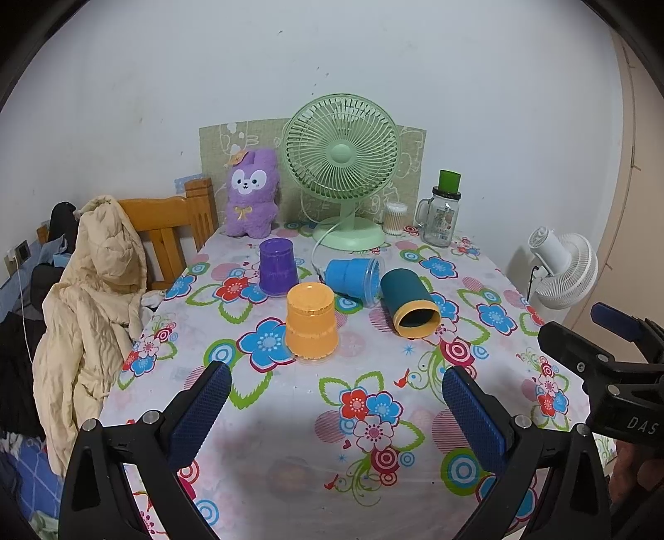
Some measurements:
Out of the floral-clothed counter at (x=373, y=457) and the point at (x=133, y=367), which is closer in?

The floral-clothed counter at (x=373, y=457) is nearer.

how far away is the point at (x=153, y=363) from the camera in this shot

27.8 cm, roughly.

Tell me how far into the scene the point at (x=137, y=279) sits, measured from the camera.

Close to 62.5 cm.

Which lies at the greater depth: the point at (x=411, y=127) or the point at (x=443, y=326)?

The point at (x=411, y=127) is deeper.

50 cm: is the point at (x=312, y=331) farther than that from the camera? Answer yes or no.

no

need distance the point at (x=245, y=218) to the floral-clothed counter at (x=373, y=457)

Close to 54.4 cm.

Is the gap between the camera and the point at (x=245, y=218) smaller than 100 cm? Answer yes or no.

yes

